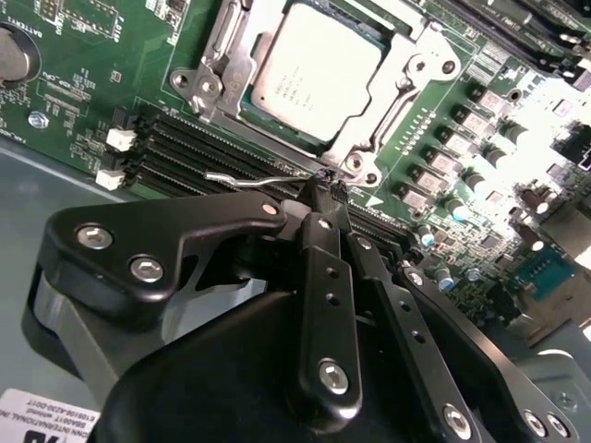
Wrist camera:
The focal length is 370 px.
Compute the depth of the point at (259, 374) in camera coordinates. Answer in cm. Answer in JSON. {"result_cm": 6.6}
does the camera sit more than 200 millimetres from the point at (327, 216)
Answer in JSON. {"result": false}
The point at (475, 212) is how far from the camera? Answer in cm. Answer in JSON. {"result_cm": 18.1}
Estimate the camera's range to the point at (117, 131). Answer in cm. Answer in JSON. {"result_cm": 14.7}
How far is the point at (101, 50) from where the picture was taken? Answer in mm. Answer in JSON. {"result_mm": 147}
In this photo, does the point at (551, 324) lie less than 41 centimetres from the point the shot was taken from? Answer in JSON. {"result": true}
